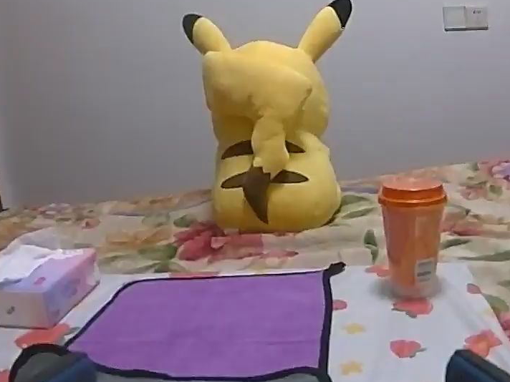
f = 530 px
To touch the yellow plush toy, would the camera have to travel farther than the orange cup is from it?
yes
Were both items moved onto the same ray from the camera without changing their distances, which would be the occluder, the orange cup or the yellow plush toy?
the orange cup
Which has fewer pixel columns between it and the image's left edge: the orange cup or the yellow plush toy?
the yellow plush toy
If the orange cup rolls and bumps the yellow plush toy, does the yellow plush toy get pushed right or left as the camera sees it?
left
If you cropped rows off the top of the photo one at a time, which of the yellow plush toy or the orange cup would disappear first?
the yellow plush toy
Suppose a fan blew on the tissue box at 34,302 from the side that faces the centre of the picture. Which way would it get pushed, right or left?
left
